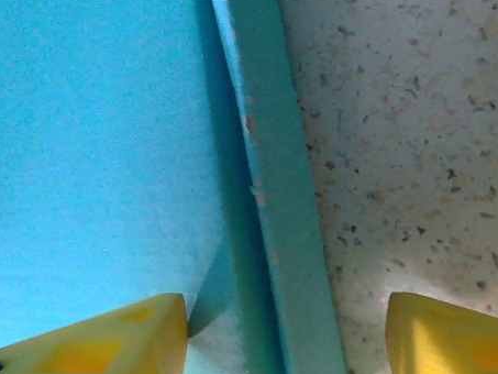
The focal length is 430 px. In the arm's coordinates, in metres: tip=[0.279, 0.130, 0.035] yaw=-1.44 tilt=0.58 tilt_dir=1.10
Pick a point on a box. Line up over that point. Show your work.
Box: at (59, 129)
Spot straight below the gripper: (290, 311)
Error right in the image: about -0.067 m
Error up in the image: about 0.039 m
Image right, in the arm's axes = (cos(yaw), sin(yaw)) = (cos(-1.44), sin(-1.44)) = (0.130, -0.991)
Image up, in the arm's axes = (-sin(yaw), cos(yaw)) = (0.991, 0.130)
Move = error right * image right + error up * image up = -0.067 * (0.130, -0.991) + 0.039 * (0.991, 0.130) = (0.030, 0.071) m
Target = tip + move = (0.279, 0.130) + (0.030, 0.071) = (0.309, 0.201) m
Length of the move = sqrt(0.030^2 + 0.071^2) = 0.077 m
Lined up before the move (within 0.02 m)? 0.077 >= 0.02, so no
